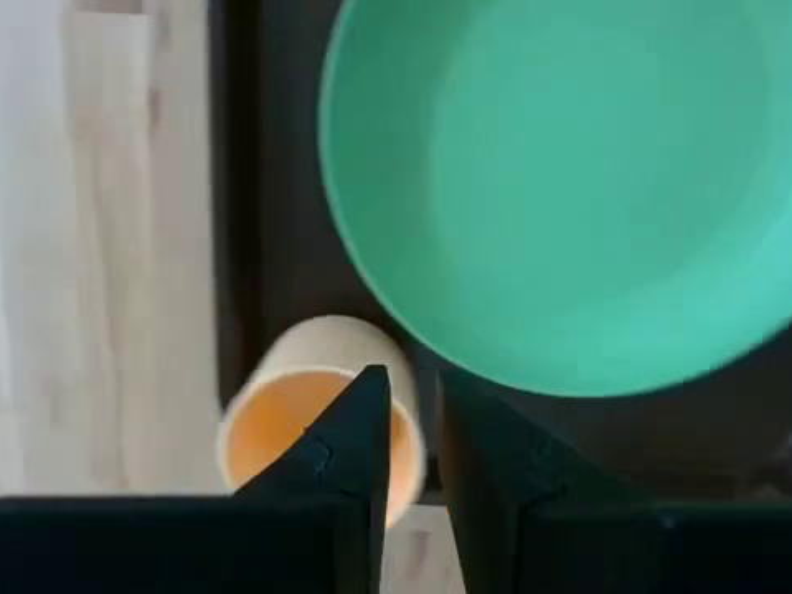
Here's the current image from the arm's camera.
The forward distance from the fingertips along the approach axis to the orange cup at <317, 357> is 113 millimetres.
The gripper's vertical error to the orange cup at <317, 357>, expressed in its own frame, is 46 millimetres down.
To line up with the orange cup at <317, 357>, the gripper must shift left.
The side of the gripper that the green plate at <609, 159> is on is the right.
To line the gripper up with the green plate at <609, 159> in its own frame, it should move 109 millimetres to the right and 31 millimetres up.
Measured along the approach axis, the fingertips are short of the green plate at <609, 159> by 179 millimetres.
